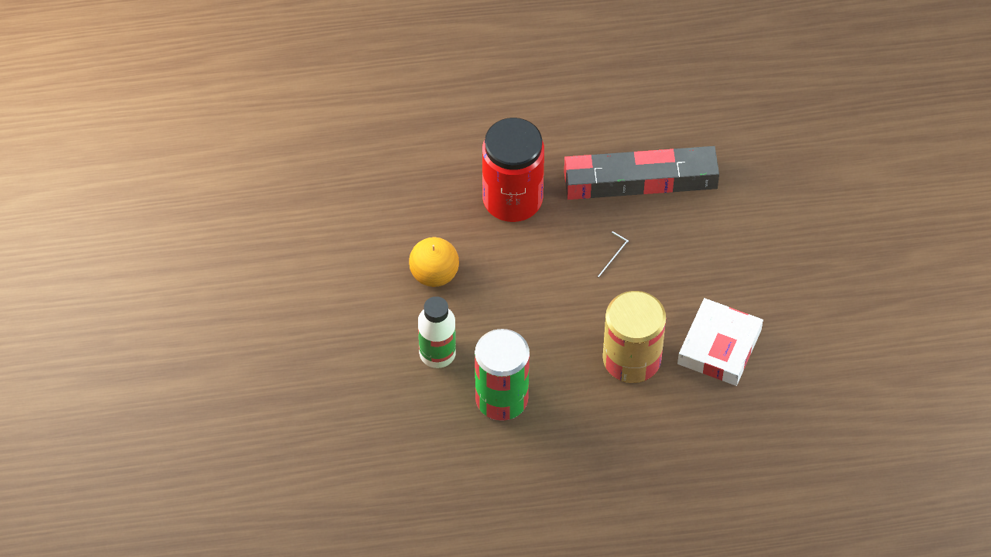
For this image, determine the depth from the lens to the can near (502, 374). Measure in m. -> 3.21m.
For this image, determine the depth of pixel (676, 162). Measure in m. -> 3.47m.
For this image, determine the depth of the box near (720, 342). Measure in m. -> 3.34m.
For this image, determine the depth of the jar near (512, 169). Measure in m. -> 3.36m.
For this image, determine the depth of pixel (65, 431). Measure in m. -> 3.31m.
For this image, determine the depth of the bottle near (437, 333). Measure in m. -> 3.28m.
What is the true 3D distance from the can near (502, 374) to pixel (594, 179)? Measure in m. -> 0.37m.
